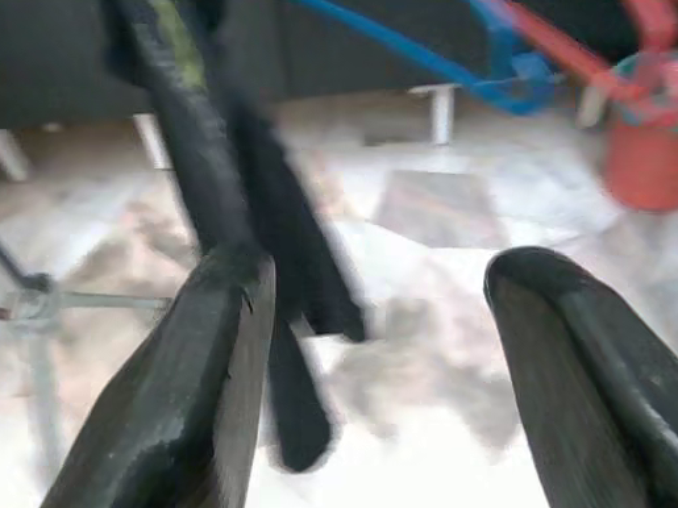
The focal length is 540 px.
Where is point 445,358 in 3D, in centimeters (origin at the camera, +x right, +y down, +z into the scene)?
(18.5, 18.1, 94.1)

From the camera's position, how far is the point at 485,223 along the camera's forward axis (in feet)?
3.786

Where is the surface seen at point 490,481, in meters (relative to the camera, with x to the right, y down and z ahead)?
(0.223, 0.334, 0.799)

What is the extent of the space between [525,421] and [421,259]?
40.03 inches

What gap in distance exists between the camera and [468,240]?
1.124 m

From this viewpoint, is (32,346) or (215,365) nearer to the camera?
(215,365)

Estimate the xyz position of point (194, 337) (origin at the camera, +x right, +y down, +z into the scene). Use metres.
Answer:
(-0.017, 0.010, 0.065)

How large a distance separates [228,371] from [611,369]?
4.5 centimetres

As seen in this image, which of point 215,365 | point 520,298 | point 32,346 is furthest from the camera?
point 32,346

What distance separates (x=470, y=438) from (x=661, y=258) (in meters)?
0.542

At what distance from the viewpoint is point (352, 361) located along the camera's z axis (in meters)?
0.954

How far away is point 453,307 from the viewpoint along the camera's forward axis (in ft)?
3.316

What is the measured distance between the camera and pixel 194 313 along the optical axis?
69mm

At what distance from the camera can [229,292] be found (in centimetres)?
7.3

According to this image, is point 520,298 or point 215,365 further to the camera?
point 520,298

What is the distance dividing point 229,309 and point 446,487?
2.687ft

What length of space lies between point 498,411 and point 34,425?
76.5cm

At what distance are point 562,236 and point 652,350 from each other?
3.693 ft

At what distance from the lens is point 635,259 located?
103.9 cm

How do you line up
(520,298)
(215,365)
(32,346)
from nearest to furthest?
(215,365)
(520,298)
(32,346)

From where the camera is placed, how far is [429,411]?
87.9 centimetres

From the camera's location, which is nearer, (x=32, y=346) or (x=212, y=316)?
(x=212, y=316)

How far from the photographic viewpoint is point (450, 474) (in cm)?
81.0
